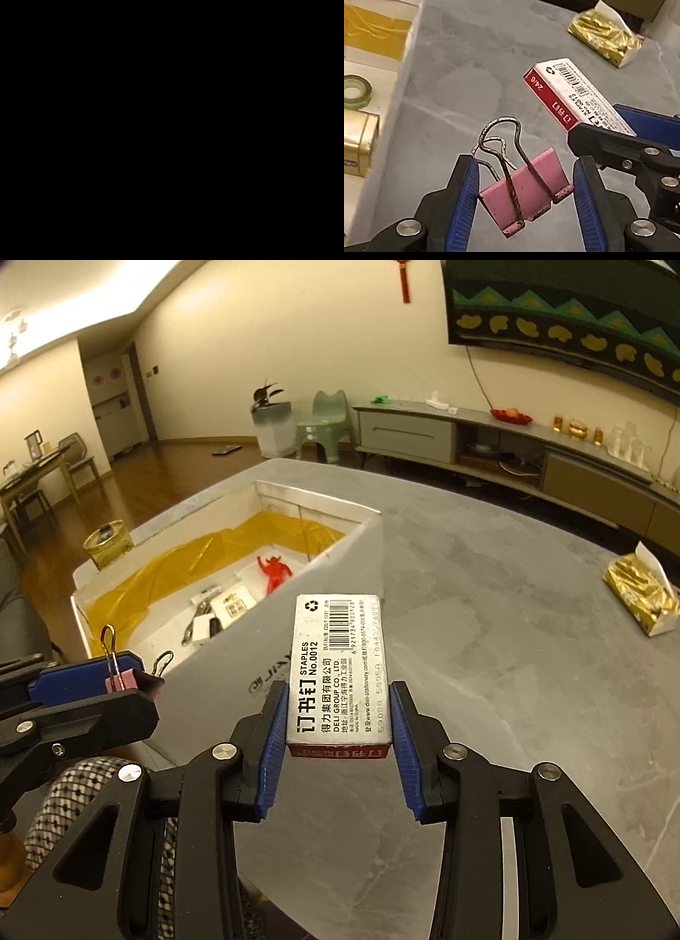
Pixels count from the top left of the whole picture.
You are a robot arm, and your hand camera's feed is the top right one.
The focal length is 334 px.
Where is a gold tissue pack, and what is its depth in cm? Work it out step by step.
Pixel: (604, 39)
Endpoints: (581, 13), (635, 54)
Size in pixels = sqrt((635 - 581)^2 + (54 - 13)^2) = 68 px
True size ≈ 13.9 cm
Depth = focal length * true size / size in pixels = 334 * 13.9 / 68 = 68.3 cm
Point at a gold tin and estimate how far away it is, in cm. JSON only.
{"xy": [346, 144], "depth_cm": 25.0}
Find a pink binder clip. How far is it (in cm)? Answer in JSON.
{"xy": [525, 191], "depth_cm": 11.5}
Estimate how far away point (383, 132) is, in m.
0.204
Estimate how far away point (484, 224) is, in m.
0.292
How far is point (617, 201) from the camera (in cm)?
9.0
